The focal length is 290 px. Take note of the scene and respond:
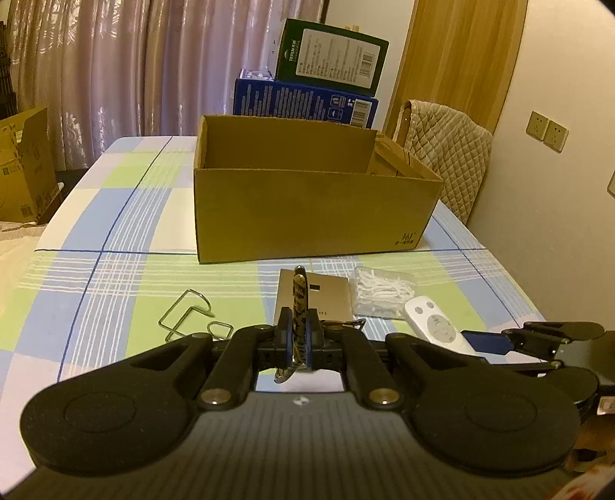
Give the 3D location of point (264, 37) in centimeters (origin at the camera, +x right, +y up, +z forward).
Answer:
(-17.9, 103.0, 115.3)

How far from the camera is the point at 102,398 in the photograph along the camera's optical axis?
49mm

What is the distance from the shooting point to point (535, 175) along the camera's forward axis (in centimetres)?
72.3

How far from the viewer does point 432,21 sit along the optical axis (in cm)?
57.4

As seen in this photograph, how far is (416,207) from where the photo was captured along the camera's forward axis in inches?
15.12

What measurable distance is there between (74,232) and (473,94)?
3.725 feet

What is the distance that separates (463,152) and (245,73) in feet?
2.388

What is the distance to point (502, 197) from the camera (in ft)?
2.862

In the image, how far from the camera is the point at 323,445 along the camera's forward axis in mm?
45

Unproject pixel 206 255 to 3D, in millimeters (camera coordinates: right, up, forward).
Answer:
(-116, -14, 340)

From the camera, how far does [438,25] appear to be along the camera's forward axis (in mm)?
585

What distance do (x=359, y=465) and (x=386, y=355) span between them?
0.178 ft

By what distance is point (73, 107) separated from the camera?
1.077 m

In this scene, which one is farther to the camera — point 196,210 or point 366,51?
point 366,51

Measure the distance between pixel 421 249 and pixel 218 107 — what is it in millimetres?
1325

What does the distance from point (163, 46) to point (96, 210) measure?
3.783 ft

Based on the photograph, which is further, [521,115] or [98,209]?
[521,115]

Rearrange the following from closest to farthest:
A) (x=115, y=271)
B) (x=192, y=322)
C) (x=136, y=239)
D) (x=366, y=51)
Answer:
(x=192, y=322) → (x=115, y=271) → (x=136, y=239) → (x=366, y=51)

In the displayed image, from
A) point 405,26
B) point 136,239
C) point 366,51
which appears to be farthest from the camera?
point 405,26

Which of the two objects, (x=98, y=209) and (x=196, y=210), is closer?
(x=196, y=210)

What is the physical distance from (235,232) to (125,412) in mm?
290

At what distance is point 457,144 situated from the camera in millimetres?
800

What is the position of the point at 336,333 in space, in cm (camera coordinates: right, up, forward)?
(1.3, -3.2, 10.1)
